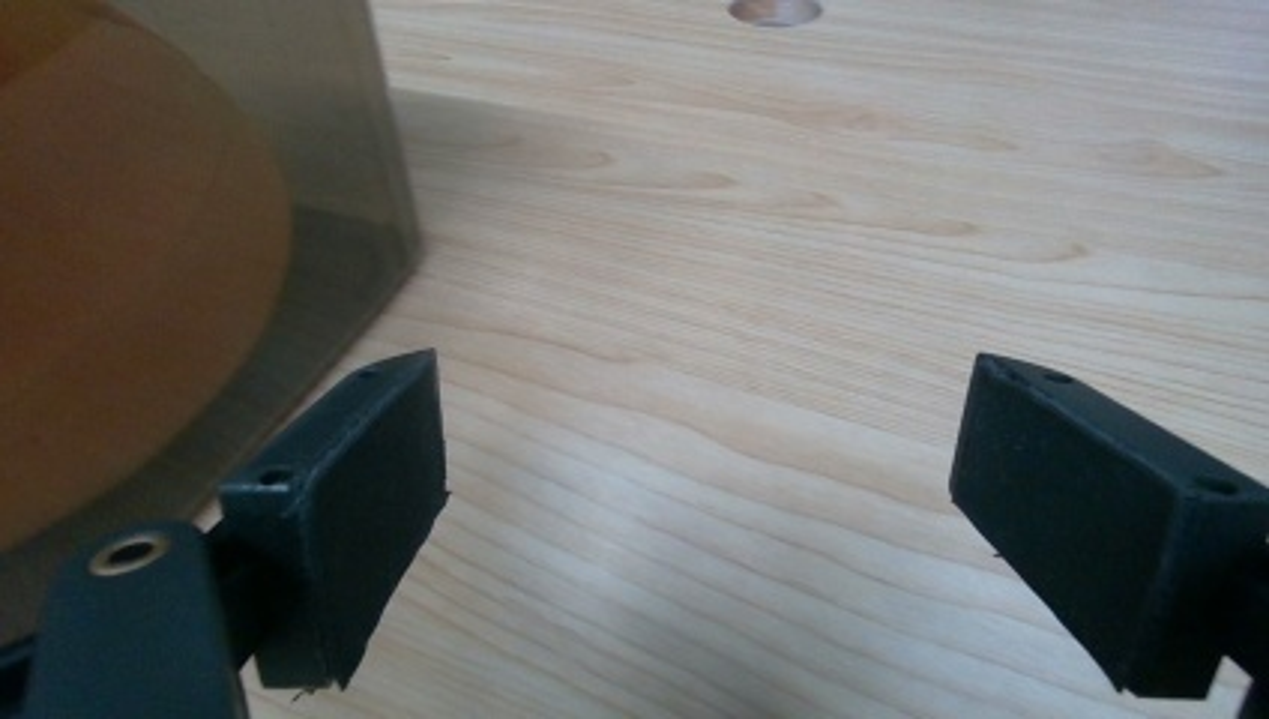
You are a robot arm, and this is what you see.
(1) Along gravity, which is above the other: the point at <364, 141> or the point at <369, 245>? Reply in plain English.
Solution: The one that's higher is the point at <364, 141>.
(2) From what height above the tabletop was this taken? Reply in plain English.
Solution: The lens's height over the tabletop is 139 millimetres.
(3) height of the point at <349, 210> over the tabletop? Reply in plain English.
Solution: Relative to the tabletop, the height of the point at <349, 210> is 34 millimetres.
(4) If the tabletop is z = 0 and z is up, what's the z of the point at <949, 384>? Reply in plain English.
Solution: Relative to the tabletop, the height of the point at <949, 384> is 0 millimetres.
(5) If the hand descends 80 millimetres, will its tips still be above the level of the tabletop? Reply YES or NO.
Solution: NO.
